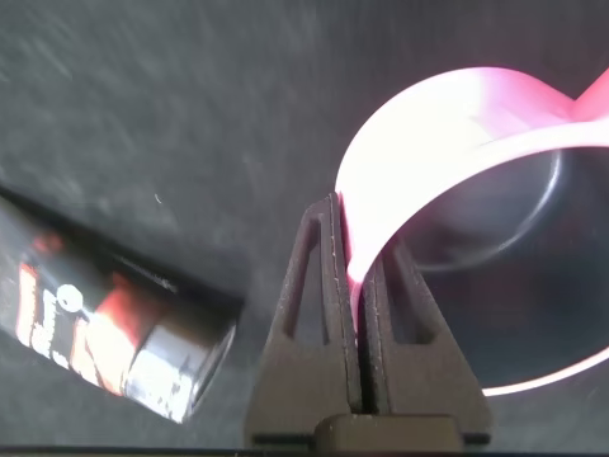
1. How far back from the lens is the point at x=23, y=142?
163 mm.
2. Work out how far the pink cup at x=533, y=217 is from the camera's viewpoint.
123 mm.
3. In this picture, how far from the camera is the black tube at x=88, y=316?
161 mm.
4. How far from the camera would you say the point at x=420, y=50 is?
142 mm.
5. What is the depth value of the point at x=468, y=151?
70 mm.
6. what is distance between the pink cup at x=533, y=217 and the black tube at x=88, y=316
163 mm.
